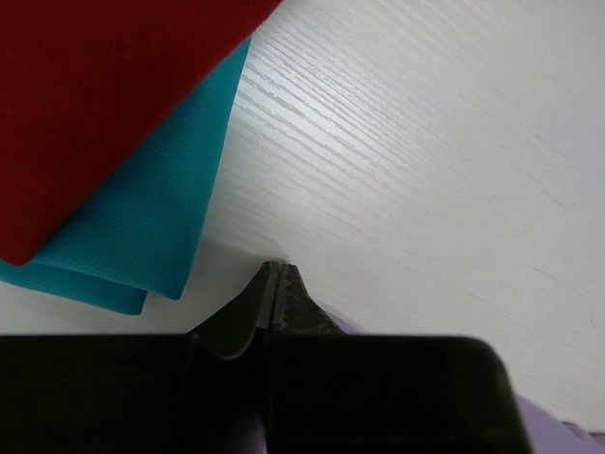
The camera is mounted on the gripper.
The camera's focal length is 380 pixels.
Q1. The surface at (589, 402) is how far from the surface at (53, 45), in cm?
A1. 28.4 cm

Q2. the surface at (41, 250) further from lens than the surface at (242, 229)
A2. No

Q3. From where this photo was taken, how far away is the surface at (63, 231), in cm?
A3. 10.8 cm

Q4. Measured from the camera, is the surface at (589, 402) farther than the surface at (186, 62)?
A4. Yes

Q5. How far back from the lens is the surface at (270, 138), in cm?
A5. 13.7 cm

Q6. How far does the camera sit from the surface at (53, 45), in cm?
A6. 8.4 cm

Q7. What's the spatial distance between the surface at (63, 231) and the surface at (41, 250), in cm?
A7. 0.9 cm

